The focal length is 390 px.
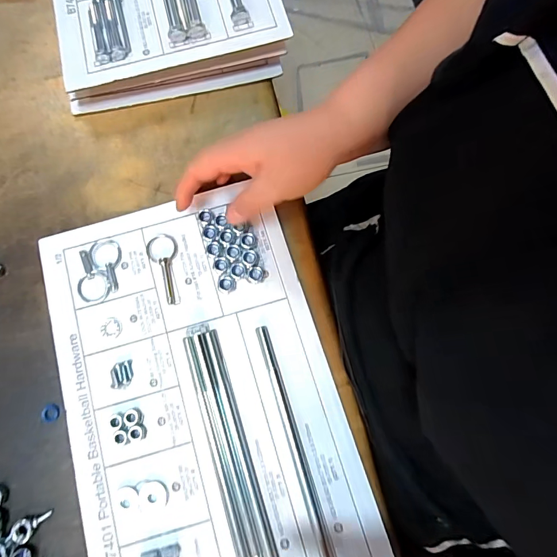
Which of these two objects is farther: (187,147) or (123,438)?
(187,147)

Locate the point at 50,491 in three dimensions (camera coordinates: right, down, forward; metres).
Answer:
(-0.190, 0.177, 0.304)

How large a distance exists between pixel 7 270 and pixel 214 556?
30.7cm

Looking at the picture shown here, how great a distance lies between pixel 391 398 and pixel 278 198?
17.2 centimetres

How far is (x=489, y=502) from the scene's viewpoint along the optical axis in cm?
20.6

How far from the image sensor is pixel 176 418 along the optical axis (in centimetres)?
32.3

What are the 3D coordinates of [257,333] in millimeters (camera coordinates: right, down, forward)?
(-21, 48, 345)

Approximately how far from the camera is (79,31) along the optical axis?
0.36 metres

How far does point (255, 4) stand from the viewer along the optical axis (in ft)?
1.23

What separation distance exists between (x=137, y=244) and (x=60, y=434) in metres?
0.18

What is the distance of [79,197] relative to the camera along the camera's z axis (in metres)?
0.36

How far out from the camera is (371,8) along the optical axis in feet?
4.52

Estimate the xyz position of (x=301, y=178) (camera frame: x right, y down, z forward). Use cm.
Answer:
(1.5, -7.4, 29.0)

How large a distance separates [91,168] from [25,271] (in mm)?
121

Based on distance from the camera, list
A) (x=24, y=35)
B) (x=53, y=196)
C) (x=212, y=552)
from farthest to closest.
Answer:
(x=24, y=35), (x=53, y=196), (x=212, y=552)

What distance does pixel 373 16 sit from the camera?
1377 mm

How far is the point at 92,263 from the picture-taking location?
0.34 meters

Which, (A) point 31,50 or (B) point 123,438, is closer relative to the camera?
(B) point 123,438

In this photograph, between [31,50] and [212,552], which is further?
[31,50]

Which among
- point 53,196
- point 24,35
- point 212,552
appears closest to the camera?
point 212,552

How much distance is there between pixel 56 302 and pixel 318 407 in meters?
0.25

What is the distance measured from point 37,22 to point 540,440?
563 millimetres

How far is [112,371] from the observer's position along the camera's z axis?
32.3 centimetres
